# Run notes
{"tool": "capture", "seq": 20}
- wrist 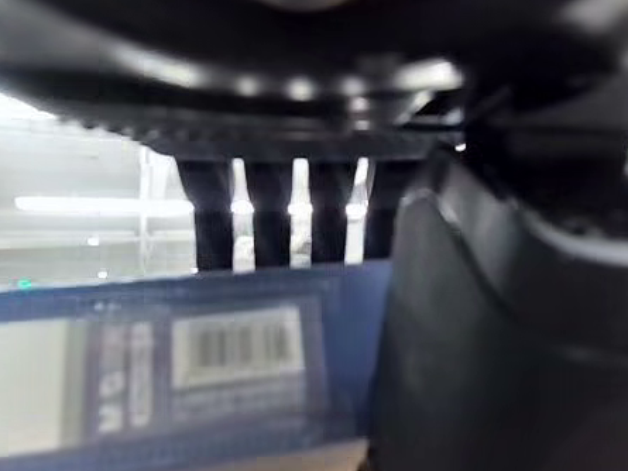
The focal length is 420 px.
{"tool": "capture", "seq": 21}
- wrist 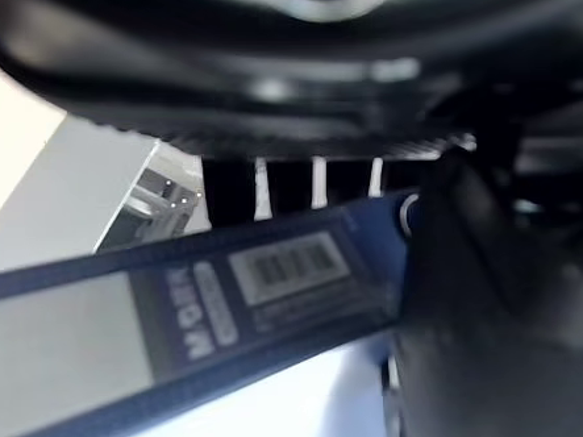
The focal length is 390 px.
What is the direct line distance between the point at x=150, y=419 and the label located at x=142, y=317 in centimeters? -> That's roughly 1.8cm.
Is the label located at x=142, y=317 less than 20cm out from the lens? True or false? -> True.
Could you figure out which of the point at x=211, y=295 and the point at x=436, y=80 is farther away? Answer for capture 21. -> Farther: the point at x=211, y=295
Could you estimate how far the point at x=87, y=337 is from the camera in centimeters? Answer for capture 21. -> Looks like 7.4cm.
